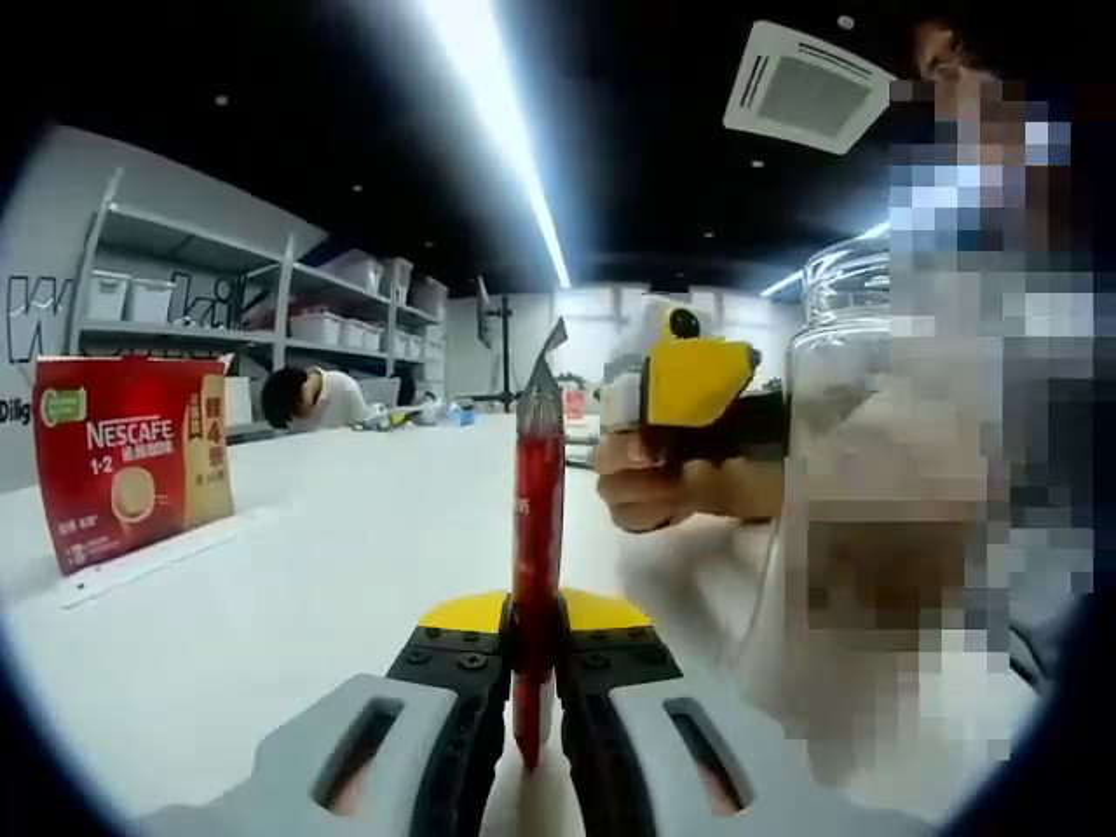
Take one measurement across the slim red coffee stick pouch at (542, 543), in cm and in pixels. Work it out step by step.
True size ≈ 1.2 cm
Edges: (515, 543), (561, 544)
Size in the image = √((561 - 515)² + (544 - 543)²) = 46 px
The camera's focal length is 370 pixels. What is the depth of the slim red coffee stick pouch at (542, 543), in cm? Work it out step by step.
Depth = focal length × true size / size in the image = 370 × 1.2 / 46 = 9.7 cm
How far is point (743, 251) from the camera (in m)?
3.575
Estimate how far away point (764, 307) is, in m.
4.684
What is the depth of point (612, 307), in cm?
501.9
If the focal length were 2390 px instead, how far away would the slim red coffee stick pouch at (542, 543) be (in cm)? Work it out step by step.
Depth = focal length × true size / size in the image = 2390 × 1.2 / 46 = 62.3 cm
